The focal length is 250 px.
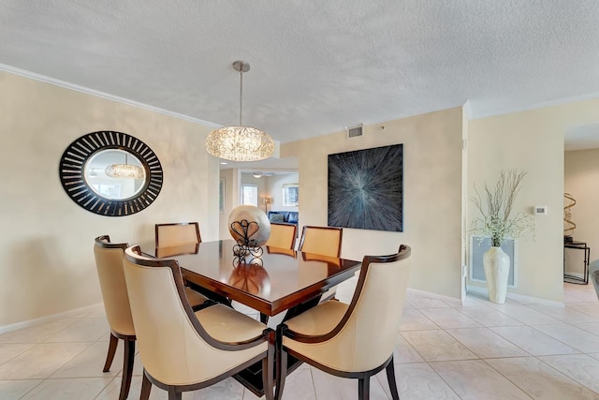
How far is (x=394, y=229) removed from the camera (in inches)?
133

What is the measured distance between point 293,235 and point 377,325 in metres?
1.62

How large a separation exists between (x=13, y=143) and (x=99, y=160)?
63cm

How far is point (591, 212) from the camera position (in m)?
3.88

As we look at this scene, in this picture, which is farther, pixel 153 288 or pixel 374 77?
pixel 374 77

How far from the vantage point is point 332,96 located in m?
2.78

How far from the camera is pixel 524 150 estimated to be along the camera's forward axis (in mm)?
3025

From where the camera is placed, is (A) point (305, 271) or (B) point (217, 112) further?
(B) point (217, 112)

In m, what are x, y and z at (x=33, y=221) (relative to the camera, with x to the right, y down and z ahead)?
(-2.57, 0.21, 2.37)

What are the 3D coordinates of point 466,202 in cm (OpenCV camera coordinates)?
(225, 4, 330)

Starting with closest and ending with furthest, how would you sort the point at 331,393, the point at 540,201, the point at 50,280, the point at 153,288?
1. the point at 153,288
2. the point at 331,393
3. the point at 50,280
4. the point at 540,201

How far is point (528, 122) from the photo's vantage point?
3006 mm

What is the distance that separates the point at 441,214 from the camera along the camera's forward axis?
3039 mm

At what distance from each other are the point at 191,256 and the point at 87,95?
222cm

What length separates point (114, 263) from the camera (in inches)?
56.2

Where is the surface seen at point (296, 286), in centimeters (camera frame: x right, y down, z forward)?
(-2, 47, 135)

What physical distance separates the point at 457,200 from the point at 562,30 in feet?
5.56

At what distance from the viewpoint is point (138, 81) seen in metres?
2.47

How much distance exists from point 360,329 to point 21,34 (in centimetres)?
300

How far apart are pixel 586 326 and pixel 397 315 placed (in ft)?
8.53

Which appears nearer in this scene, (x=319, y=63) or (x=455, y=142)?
(x=319, y=63)

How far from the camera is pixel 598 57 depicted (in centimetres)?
201

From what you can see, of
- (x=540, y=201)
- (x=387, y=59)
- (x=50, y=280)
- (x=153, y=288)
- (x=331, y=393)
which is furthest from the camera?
(x=540, y=201)
